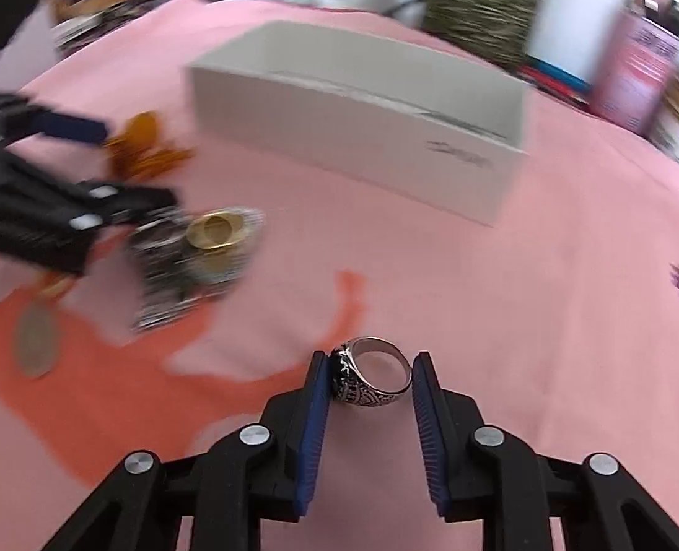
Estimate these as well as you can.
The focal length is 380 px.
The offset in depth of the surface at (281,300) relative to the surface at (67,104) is -10 cm.
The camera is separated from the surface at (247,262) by 16 cm.
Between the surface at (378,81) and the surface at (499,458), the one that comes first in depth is the surface at (499,458).
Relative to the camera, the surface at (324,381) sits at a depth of 11 cm.
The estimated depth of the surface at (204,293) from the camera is 15 cm.
